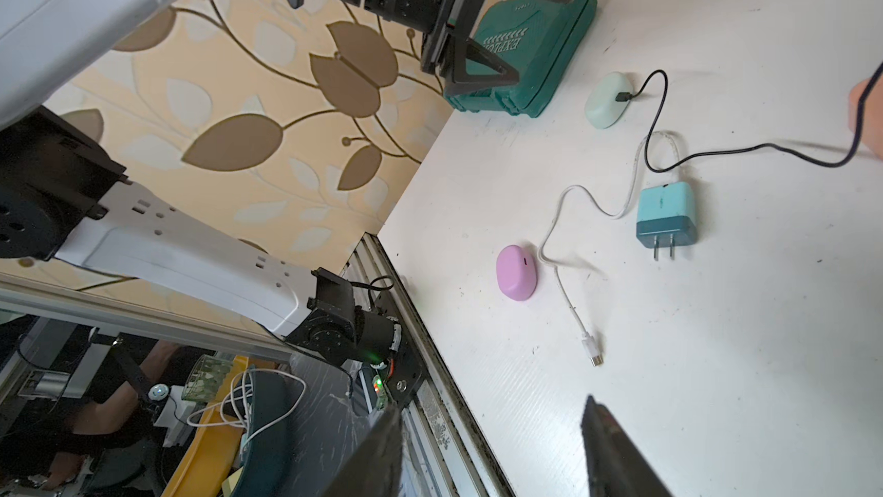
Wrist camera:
To grab the teal charger block seen at (666,204), should the gripper head left or right in the camera's view?
Right.
To remove the teal charger block seen at (666,204) from the shot by discarding one half, right or left, which half goes?
Right.
